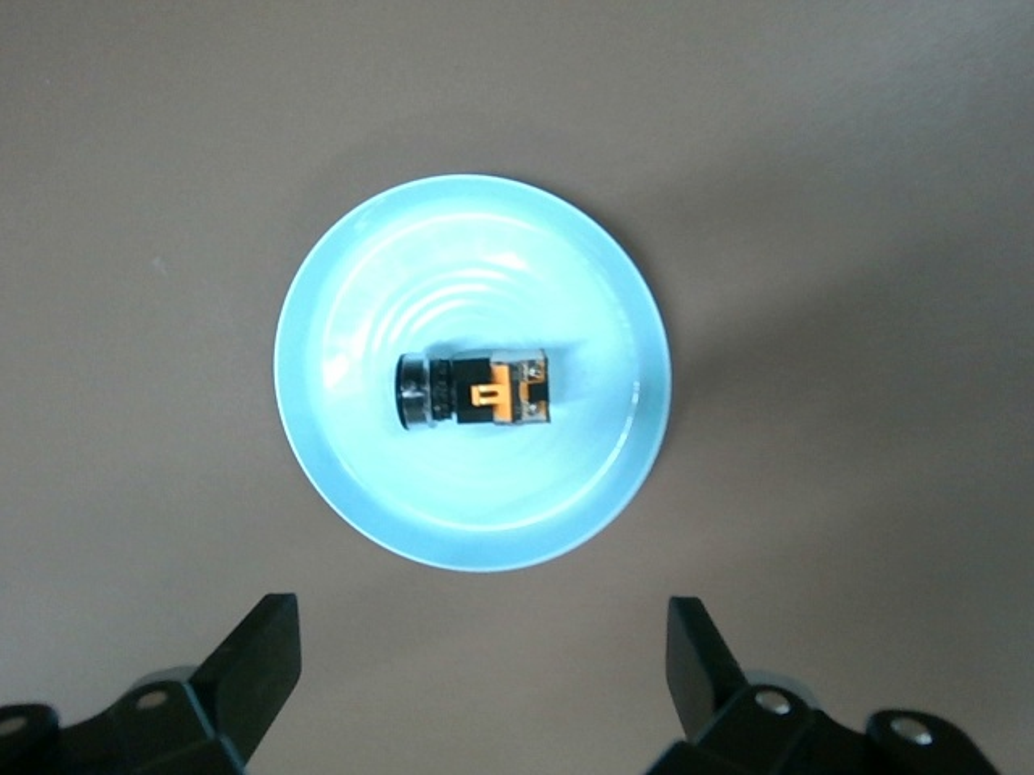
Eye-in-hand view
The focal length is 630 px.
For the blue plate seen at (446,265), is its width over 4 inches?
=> Yes.
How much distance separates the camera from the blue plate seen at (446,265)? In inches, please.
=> Approximately 11.4 inches.
